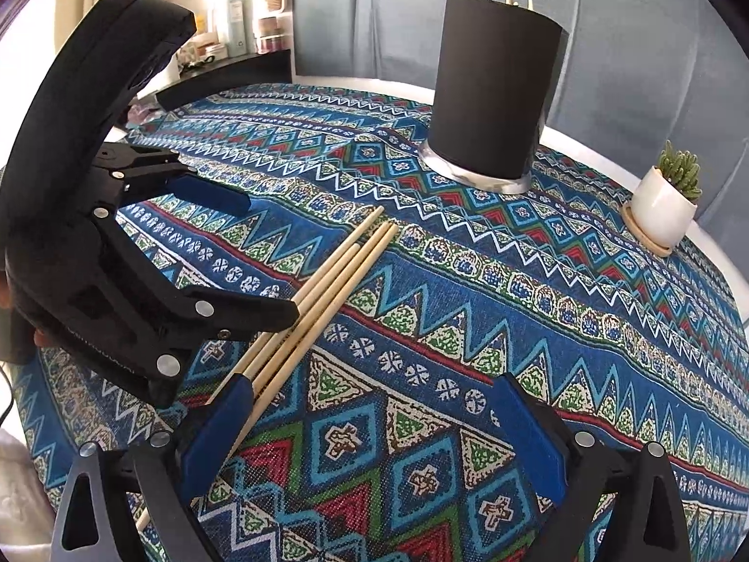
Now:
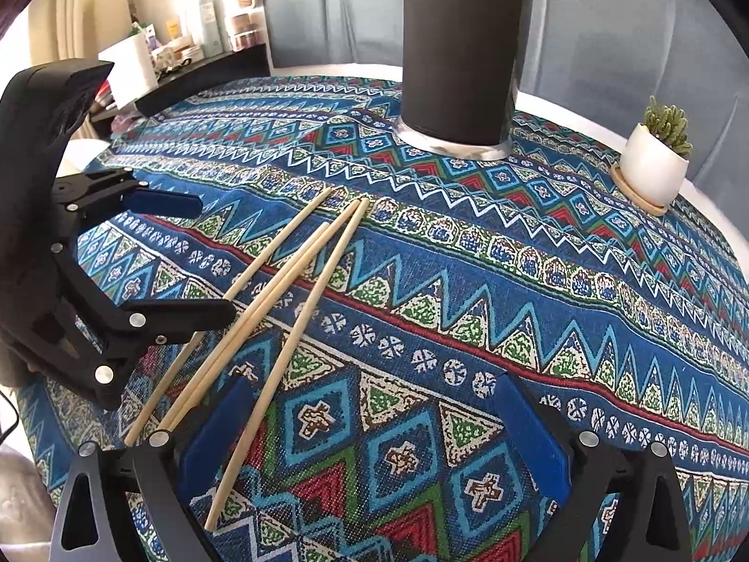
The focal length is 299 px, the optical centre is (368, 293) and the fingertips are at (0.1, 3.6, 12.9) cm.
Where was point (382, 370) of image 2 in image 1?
[408, 397]
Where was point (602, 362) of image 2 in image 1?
[604, 398]
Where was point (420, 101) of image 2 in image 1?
[449, 130]
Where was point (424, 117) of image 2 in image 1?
[452, 146]
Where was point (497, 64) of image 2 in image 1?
[529, 101]
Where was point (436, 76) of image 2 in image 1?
[467, 107]
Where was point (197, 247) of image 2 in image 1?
[221, 255]
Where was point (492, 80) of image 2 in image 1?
[522, 117]
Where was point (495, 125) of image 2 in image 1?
[519, 160]
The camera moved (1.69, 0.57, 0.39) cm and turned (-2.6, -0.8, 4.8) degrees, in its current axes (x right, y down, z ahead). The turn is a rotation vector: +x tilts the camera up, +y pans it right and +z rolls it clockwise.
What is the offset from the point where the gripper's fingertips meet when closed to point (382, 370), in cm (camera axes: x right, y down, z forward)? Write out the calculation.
In image 1: (408, 397)
Lens distortion: small
With the camera's turn undone = (408, 397) rotated by (2.6, 0.8, -4.8) degrees = (420, 378)
Disparity in x = 420 - 382 = 38 px
Pixels from centre = 420 - 368 = 52 px
Depth = (focal length × move right - pixels from centre × move ahead) / disparity = (299 × 1.69 - 52 × 0.39) / 38 = (505.31 - 20.28) / 38 = 485.03 / 38 = 12.8 cm
Right of the camera = (x - centre x) × depth / focal length = (382 - 368) × 12.8 / 299 = 0.6 cm
Down from the camera = (y - centre y) × depth / focal length = (370 - 293) × 12.8 / 299 = 3.3 cm
From the fingertips = (right, down, depth) - fingertips = (0.6, 3.3, 12.8) - (0.1, 3.6, 12.9) = (0.5, -0.3, -0.1) cm
Between the fingers? yes
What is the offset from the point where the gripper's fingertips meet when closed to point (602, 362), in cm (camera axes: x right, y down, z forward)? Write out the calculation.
In image 1: (604, 398)
Lens distortion: too large to triangulate
Depth by eye ≈ 11.4 cm
Right of the camera ≈ 11.8 cm
Down from the camera ≈ 3.5 cm
From the fingertips = (right, down, depth) - fingertips = (11.8, 3.5, 11.4) - (0.1, 3.6, 12.9) = (11.7, -0.1, -1.5) cm
Between the fingers? no
